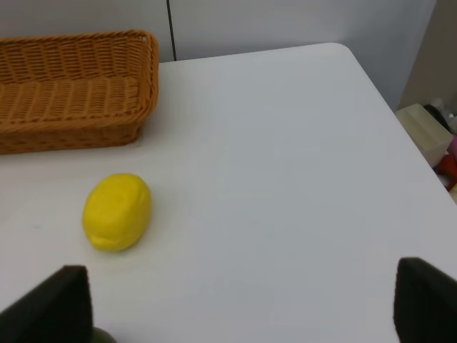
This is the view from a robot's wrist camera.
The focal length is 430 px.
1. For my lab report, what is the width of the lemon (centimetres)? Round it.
That'd be about 7 centimeters.
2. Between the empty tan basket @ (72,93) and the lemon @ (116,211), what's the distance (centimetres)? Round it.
Looks like 29 centimeters.
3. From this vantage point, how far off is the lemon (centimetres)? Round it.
I'd say 40 centimeters.
